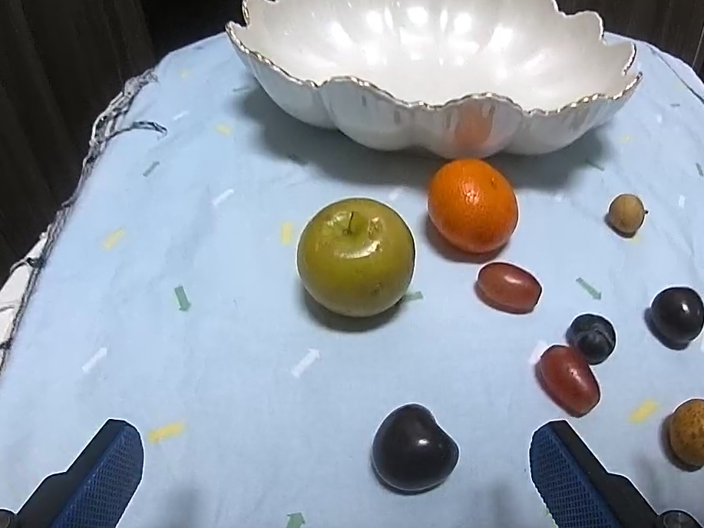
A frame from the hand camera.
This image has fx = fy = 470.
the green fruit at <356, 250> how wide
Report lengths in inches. 1.8 in
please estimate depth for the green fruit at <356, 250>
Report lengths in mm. 173 mm
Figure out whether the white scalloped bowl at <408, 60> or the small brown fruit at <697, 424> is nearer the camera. the small brown fruit
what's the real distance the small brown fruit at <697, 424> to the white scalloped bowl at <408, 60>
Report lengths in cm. 33.3 cm
